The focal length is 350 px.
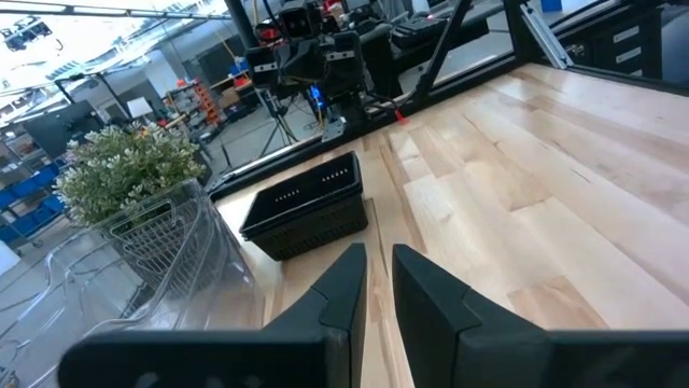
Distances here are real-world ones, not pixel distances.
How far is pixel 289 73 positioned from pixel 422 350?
1.587 feet

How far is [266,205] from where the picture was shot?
1.635ft

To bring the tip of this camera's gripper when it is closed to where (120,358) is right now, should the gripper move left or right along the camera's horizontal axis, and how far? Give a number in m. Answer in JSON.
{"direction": "left", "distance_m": 0.033}

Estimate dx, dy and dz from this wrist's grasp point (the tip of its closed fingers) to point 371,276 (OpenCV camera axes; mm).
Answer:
(13, 56, 223)

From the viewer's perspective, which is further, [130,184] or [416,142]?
[416,142]

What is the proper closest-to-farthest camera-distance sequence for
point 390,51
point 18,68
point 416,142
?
1. point 416,142
2. point 390,51
3. point 18,68

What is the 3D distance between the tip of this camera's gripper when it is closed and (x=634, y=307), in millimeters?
203

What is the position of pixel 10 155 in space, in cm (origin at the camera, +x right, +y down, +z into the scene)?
(-325.5, -40.6, 333.0)

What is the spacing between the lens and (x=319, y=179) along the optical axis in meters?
0.493

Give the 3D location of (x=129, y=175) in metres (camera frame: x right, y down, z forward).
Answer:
(-0.249, -0.026, 0.396)

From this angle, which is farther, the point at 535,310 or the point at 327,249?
the point at 327,249

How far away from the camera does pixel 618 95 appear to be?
403 millimetres

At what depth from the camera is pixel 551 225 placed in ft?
0.953

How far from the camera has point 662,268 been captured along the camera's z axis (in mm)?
225

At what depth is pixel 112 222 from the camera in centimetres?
39.3

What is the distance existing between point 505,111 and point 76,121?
4.344 m

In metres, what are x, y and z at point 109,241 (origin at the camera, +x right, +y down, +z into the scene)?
(-0.272, 0.050, 0.394)

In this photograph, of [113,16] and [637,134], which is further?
[113,16]

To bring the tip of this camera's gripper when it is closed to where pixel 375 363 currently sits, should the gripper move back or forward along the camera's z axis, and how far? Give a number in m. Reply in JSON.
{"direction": "forward", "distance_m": 0.148}

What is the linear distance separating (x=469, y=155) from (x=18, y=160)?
445.9 centimetres

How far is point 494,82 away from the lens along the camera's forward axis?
23.90 inches

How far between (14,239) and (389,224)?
4.495 metres

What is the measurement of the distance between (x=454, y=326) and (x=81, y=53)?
487.3cm

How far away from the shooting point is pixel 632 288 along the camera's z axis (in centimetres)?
22.3

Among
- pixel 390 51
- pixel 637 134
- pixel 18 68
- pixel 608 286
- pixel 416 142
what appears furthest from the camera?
pixel 18 68

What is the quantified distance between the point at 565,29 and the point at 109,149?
783 millimetres

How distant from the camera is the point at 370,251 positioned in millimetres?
364
